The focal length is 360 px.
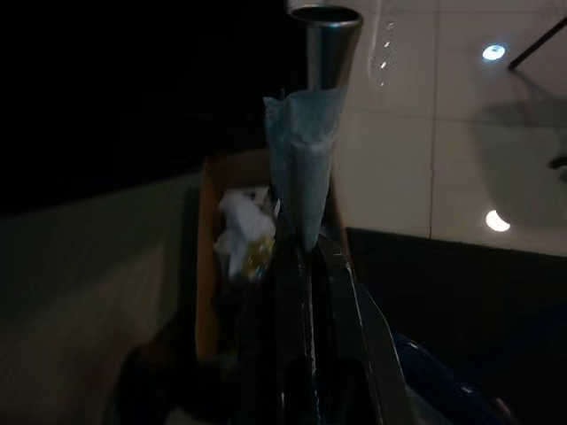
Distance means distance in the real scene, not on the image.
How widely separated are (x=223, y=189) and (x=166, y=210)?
18.5 cm

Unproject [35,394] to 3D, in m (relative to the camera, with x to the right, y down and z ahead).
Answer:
(-0.551, 0.400, 0.778)

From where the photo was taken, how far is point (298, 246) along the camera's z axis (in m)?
0.090

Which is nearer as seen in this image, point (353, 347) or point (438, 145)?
point (353, 347)

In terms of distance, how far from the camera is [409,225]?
841mm

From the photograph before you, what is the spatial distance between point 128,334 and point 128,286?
0.111 m

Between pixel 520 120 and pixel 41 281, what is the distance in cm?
130.9

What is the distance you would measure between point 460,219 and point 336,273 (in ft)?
2.825

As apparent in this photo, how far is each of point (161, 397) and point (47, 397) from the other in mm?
315

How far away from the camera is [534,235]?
810 mm

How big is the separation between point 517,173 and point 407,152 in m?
0.269

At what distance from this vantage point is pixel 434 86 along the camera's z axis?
105.3cm

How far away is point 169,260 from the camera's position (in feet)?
2.823

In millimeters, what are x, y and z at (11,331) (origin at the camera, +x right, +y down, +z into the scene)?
(-646, 277, 828)

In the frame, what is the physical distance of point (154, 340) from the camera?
2.319ft

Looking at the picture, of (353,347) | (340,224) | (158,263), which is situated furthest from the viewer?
(158,263)

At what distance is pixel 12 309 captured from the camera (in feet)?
2.771

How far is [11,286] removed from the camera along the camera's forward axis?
86.7 cm

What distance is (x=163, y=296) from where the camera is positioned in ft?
2.689

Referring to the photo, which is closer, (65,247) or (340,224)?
(340,224)

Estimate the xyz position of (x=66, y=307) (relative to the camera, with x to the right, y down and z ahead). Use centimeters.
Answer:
(-51.8, 22.2, 83.2)

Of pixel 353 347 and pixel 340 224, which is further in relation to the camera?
pixel 340 224

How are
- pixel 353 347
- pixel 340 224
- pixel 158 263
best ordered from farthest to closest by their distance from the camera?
pixel 158 263 > pixel 340 224 > pixel 353 347
